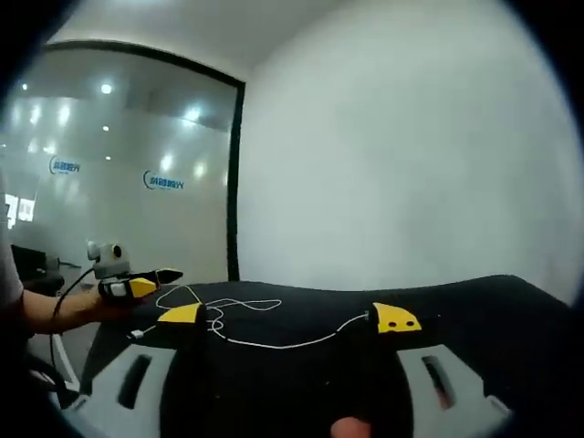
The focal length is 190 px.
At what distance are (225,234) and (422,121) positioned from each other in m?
1.12

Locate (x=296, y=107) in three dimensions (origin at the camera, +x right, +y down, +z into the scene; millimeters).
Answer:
(35, -573, 873)

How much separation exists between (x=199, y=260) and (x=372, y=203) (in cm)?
89.6

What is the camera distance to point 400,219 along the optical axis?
511 millimetres

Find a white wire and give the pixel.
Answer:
[276, 347]

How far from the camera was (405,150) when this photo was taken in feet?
1.67

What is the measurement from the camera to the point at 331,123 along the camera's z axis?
719 millimetres

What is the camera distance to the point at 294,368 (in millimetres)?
173

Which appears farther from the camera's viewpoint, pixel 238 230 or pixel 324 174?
pixel 238 230

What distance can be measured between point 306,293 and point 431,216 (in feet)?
1.52

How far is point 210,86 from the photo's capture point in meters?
1.13

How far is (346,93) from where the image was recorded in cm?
67.4

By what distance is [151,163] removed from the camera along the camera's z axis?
817 mm

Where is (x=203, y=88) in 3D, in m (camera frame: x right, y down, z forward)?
(-0.635, -0.974, 1.090)

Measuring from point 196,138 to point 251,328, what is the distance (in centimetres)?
113.4

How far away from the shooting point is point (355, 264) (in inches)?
23.56

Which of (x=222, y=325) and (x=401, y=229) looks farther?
(x=401, y=229)

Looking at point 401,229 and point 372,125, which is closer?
point 401,229
